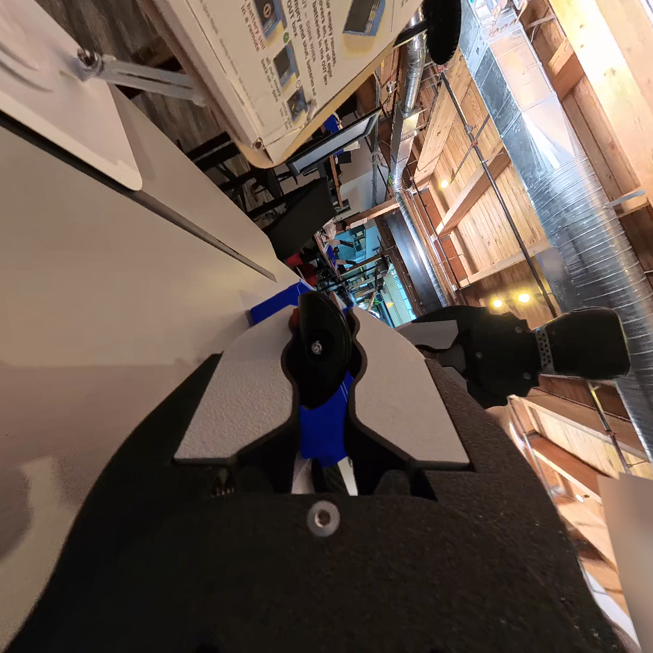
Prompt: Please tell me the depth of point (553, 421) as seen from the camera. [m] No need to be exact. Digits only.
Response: 4.9

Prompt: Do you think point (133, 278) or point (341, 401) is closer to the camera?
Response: point (133, 278)

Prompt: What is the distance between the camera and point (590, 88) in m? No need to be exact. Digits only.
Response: 2.4

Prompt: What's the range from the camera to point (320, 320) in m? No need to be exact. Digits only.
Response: 0.1

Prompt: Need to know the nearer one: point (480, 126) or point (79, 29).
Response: point (79, 29)

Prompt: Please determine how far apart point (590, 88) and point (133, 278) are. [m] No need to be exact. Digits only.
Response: 3.9

